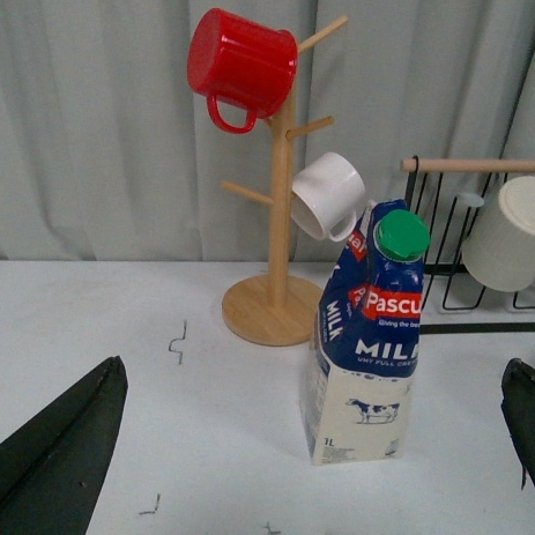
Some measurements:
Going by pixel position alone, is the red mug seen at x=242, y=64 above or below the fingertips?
above
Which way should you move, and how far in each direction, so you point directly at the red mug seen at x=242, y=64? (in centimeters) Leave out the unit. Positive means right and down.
(-2.5, -2.7)
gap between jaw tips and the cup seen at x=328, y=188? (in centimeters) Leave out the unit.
37.8
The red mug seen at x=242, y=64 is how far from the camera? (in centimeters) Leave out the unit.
35.0
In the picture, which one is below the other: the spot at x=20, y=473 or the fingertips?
the spot at x=20, y=473
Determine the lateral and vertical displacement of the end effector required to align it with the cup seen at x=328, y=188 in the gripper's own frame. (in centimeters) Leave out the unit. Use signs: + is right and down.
(5.7, 9.6)
